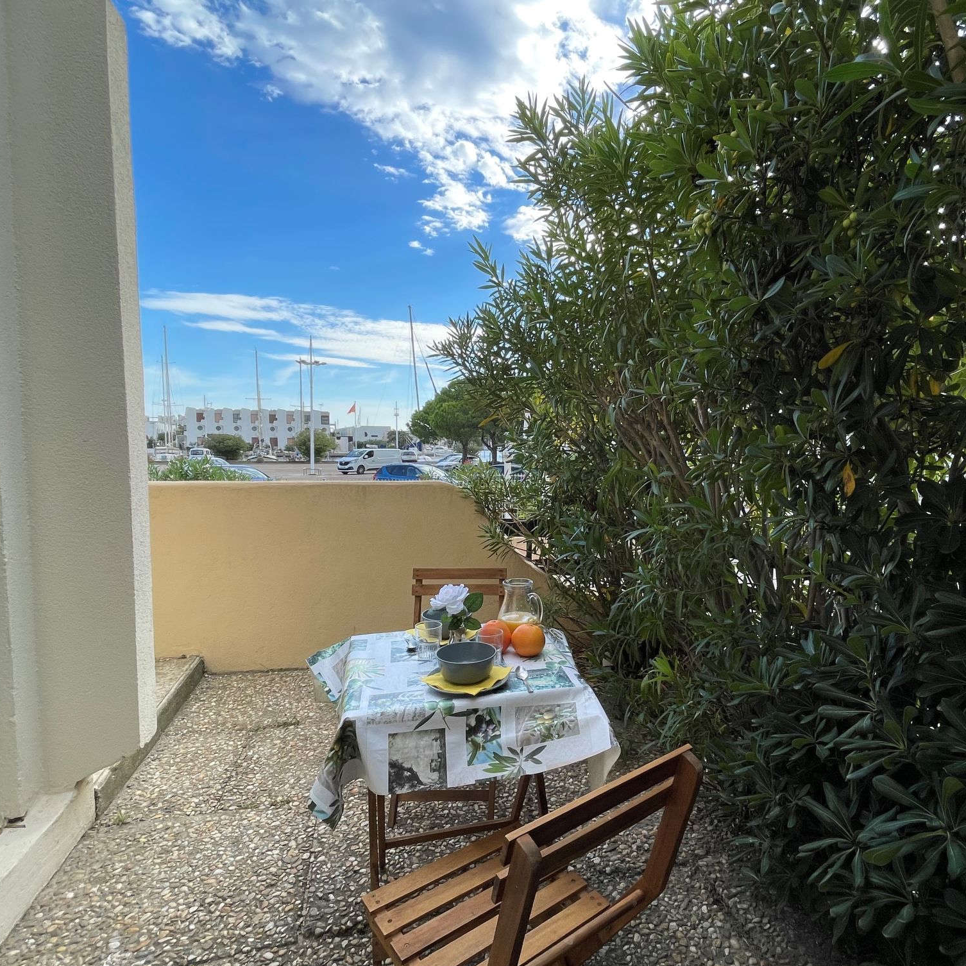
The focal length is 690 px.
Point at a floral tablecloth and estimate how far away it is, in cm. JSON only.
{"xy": [450, 727], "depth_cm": 156.6}
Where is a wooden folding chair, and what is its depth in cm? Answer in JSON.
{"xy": [420, 594], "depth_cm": 235.3}
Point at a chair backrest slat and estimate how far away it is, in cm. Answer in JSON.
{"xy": [600, 800], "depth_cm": 116.3}
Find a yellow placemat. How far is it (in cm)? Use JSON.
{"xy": [466, 687], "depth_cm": 162.2}
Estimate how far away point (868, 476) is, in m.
1.386
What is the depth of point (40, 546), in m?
1.935
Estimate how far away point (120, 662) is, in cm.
202.8
